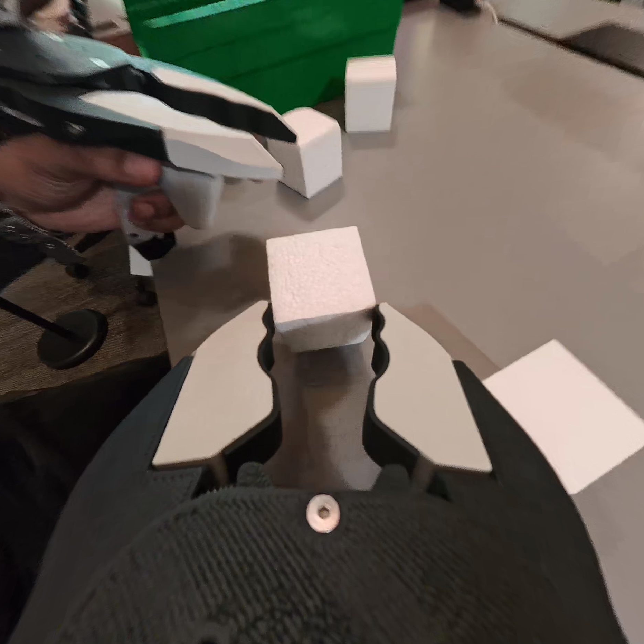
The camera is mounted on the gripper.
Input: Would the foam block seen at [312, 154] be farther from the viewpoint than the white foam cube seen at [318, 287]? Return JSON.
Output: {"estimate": true}
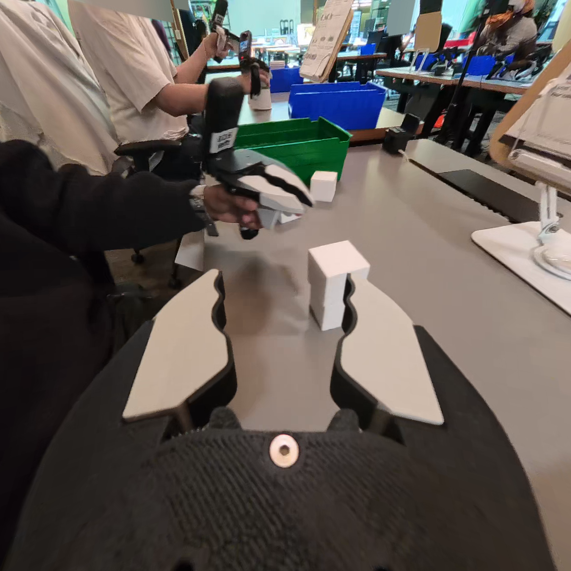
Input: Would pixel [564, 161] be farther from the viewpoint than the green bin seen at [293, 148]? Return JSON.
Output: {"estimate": false}
